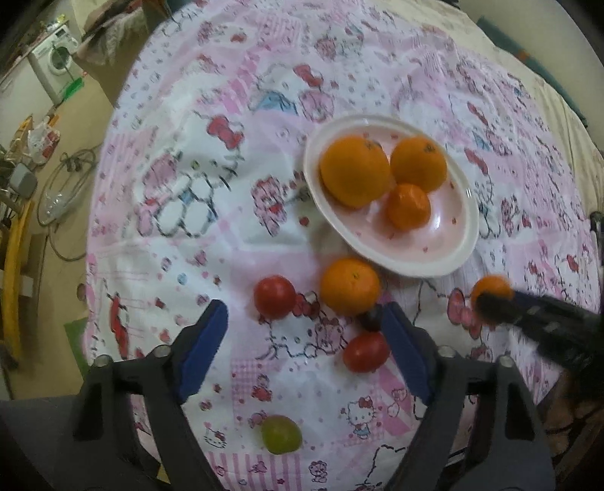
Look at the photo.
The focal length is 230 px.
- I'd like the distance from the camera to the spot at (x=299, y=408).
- 5.7 inches
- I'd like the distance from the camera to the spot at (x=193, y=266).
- 6.5 inches
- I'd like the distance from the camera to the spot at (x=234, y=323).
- 6.3 inches
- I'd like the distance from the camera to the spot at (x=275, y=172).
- 7.9 inches
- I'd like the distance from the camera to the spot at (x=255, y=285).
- 6.8 inches
